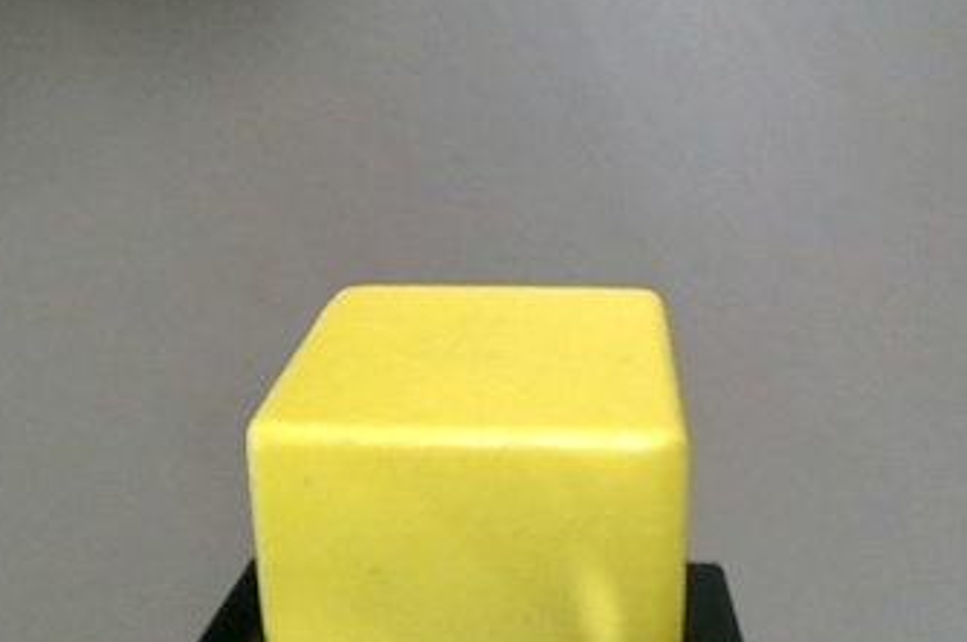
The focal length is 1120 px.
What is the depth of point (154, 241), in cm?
40.7
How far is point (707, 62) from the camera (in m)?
0.397
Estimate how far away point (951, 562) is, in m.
0.391
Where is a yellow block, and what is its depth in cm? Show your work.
Pixel: (464, 446)
Edges: (259, 540), (684, 540)
Apparent span = 684 − 259 = 425 px
Real span ≈ 5.0 cm
Depth = focal length × real span ÷ apparent span = 1120 × 5.0 ÷ 425 = 13.2 cm
